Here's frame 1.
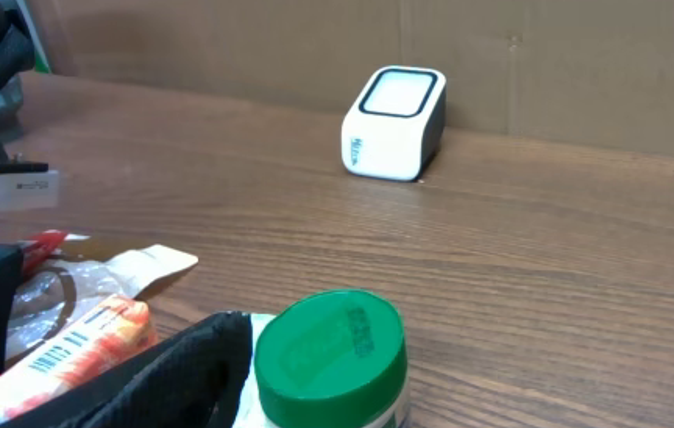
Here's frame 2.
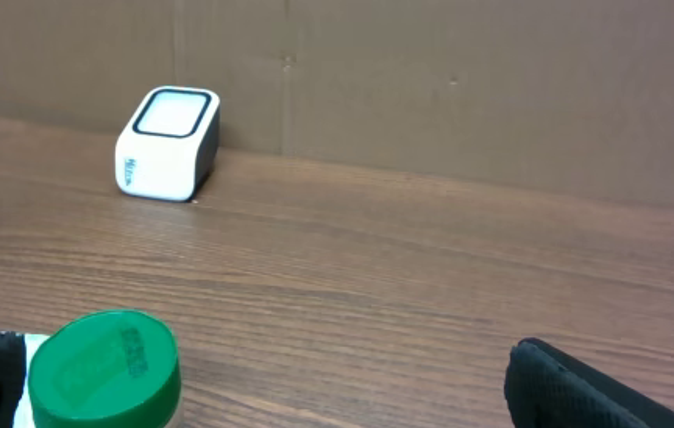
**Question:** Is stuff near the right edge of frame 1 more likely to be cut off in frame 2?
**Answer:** no

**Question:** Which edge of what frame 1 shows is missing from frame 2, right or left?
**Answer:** left

